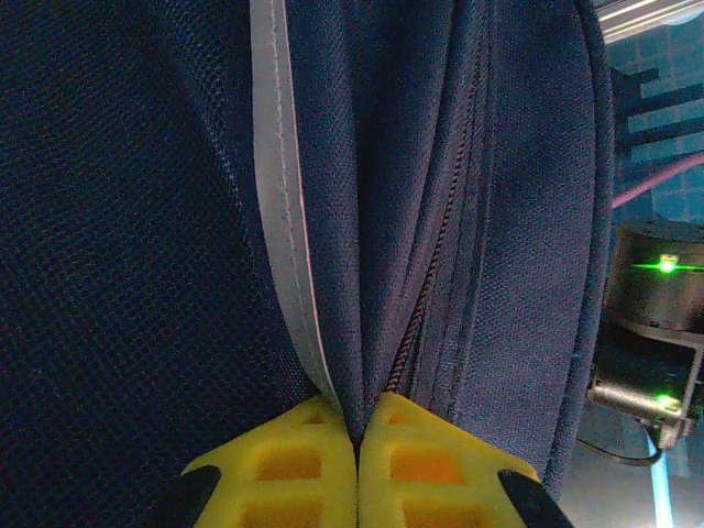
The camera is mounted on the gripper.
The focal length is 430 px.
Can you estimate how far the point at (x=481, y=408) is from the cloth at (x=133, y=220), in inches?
3.9 inches
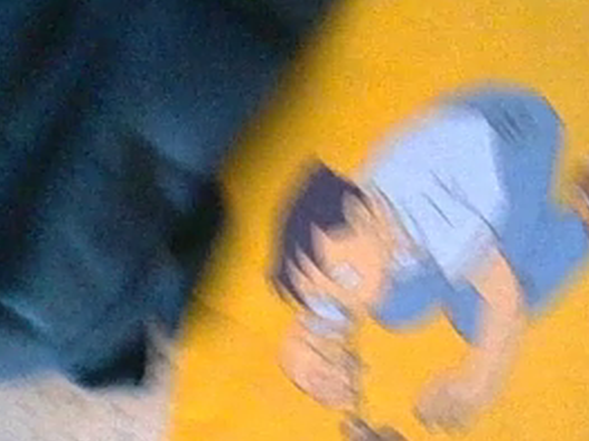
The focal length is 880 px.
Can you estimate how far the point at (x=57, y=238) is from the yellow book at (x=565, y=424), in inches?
4.8 inches
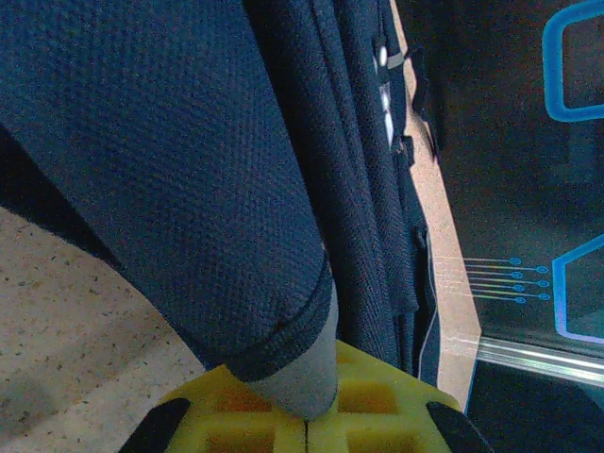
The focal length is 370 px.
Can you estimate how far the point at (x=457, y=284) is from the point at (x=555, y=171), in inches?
9.9 inches
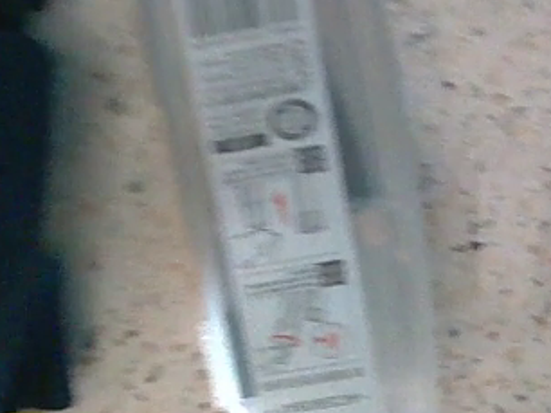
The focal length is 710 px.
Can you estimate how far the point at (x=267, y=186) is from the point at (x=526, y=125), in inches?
2.3 inches
